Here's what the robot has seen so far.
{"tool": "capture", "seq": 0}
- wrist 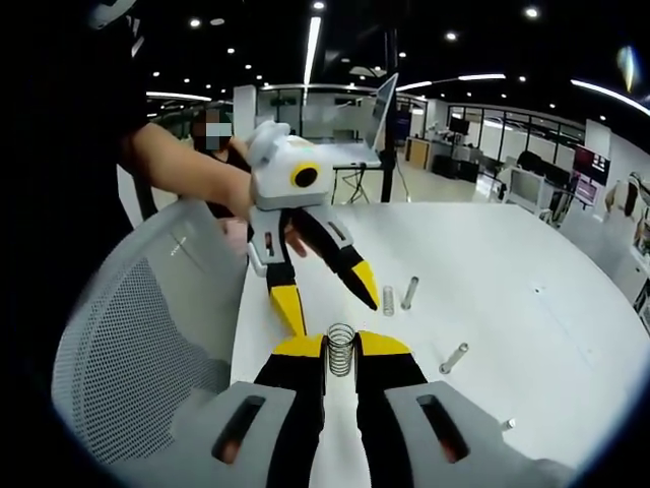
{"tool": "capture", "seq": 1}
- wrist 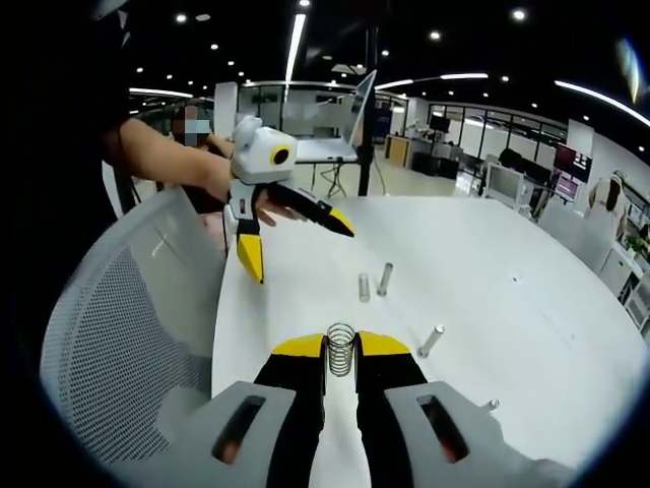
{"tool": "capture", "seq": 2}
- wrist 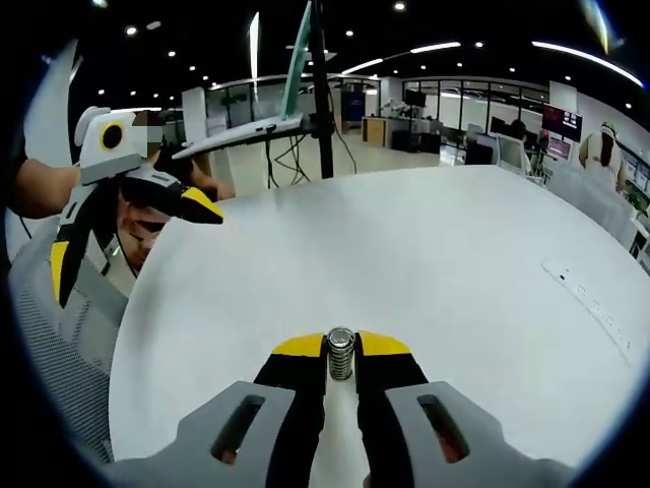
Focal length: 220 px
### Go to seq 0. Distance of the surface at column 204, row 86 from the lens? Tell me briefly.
Maybe 4.01 meters.

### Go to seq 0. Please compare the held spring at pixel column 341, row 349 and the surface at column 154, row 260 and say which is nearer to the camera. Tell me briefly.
Should be the held spring at pixel column 341, row 349.

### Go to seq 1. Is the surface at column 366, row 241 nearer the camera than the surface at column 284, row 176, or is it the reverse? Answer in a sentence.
That would be the surface at column 284, row 176.

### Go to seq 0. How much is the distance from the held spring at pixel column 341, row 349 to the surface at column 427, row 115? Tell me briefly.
Around 6.67 meters, point to point.

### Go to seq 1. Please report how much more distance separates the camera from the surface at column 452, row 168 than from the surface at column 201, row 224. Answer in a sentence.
The surface at column 452, row 168 is farther by 4.27 meters.

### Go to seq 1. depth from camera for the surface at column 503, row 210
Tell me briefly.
Close to 0.78 meters.

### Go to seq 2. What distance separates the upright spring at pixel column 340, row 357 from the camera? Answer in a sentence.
The depth is 0.11 meters.

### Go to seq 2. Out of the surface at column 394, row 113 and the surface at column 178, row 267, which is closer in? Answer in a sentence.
It's the surface at column 178, row 267.

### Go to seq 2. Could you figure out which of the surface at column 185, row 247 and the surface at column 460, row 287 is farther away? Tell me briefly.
Looks like the surface at column 185, row 247.

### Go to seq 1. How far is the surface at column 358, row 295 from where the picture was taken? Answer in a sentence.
I'd estimate 0.33 meters.

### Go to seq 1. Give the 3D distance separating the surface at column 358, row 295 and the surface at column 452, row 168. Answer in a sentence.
I get 5.54 meters.

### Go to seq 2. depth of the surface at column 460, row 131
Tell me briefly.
Approximately 4.34 meters.

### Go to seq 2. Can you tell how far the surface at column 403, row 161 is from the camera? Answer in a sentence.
The surface at column 403, row 161 sits about 3.84 meters away.

